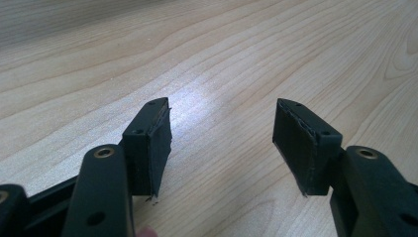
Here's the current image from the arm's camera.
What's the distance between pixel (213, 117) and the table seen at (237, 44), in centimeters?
The straight-line distance between pixel (213, 117) and the table seen at (237, 44) is 6.9 cm.
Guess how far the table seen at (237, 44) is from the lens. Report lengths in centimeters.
Looking through the camera, the table seen at (237, 44) is about 16.8 cm away.
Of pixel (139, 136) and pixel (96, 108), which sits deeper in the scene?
Between pixel (139, 136) and pixel (96, 108), the one lying at greater depth is pixel (96, 108).
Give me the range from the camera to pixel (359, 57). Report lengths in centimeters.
The estimated depth of pixel (359, 57) from the camera is 21.1 cm.
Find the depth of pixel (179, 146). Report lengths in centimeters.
The estimated depth of pixel (179, 146) from the camera is 12.3 cm.
